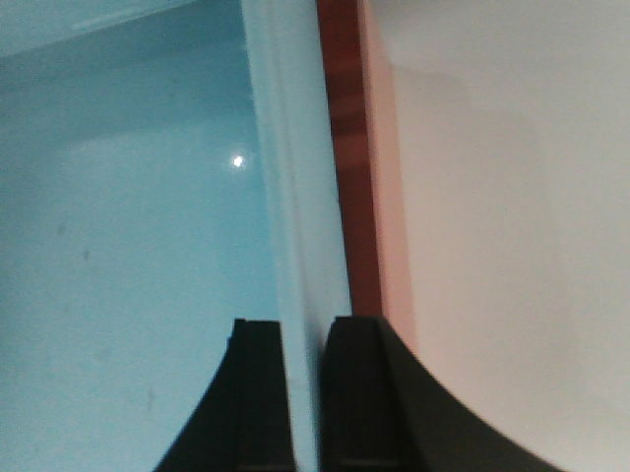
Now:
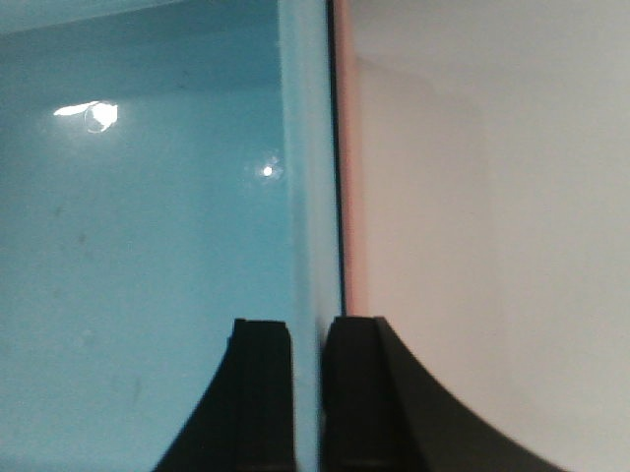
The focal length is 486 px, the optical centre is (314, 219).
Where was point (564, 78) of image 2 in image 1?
[581, 53]
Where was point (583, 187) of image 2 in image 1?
[609, 153]
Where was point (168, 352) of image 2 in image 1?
hidden
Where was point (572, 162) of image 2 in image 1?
[596, 131]
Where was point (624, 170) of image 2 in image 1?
out of view
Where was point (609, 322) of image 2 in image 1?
out of view
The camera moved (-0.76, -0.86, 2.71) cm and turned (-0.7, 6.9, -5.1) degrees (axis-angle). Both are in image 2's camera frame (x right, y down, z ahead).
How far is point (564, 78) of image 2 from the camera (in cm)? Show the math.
Same point in image 1: (581, 53)
Lens distortion: small
With the camera's turn undone = (581, 53) rotated by (0.7, -6.9, 5.1) degrees = (523, 77)
Parallax in x = 523 - 564 = -41 px
Pixels from centre = 523 - 314 = 209 px
Depth = (focal length × move right - pixels from centre × move ahead) / parallax = (486 × (-0.76) - 209 × 2.71) / (-41) = (-369.36 - 566.39) / (-41) = -935.75 / (-41) = 22.8 cm
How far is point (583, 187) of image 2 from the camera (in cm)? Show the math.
Same point in image 1: (609, 153)
Lens distortion: small
With the camera's turn undone = (609, 153) rotated by (0.7, -6.9, 5.1) degrees = (539, 174)
Parallax in x = 539 - 583 = -44 px
Pixels from centre = 539 - 314 = 225 px
Depth = (focal length × move right - pixels from centre × move ahead) / parallax = (486 × (-0.76) - 225 × 2.71) / (-44) = (-369.36 - 609.75) / (-44) = -979.11 / (-44) = 22.3 cm
